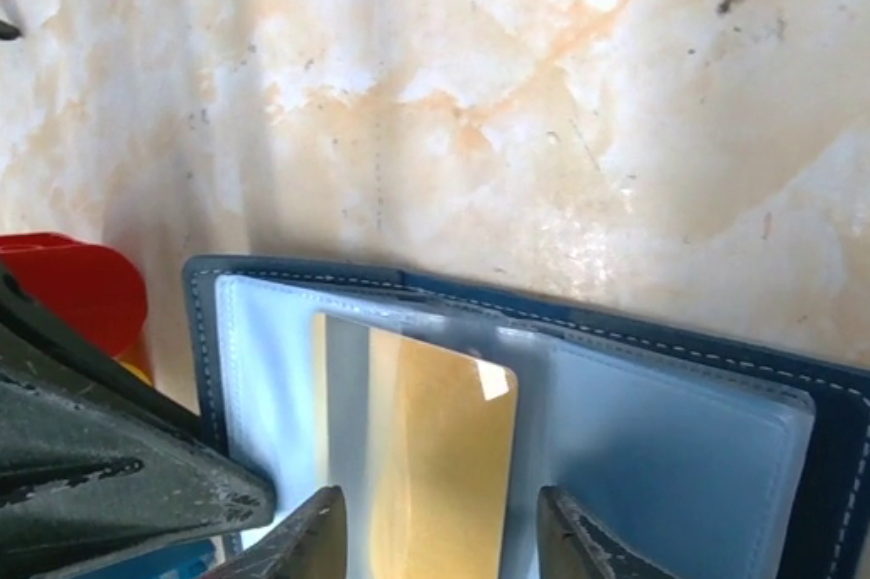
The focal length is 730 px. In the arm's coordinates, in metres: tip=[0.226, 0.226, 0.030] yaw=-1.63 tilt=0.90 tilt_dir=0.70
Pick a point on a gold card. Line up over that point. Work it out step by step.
Gold card: at (416, 412)
Spot straight below the gripper: (460, 492)
Offset right in the image ≈ -0.011 m
Offset up in the image ≈ 0.015 m
Image right, in the arm's axes = (cos(yaw), sin(yaw)) = (cos(-1.63), sin(-1.63)) = (-0.059, -0.998)
Image up, in the arm's axes = (-sin(yaw), cos(yaw)) = (0.998, -0.059)
Move = offset right × image right + offset up × image up = -0.011 × (-0.059, -0.998) + 0.015 × (0.998, -0.059) = (0.016, 0.010) m
Target = tip + move = (0.226, 0.226) + (0.016, 0.010) = (0.242, 0.236) m
Length of the move = √(0.016² + 0.010²) = 0.019 m
Lined up to begin with (within 0.02 m)? 0.019 < 0.02, so yes
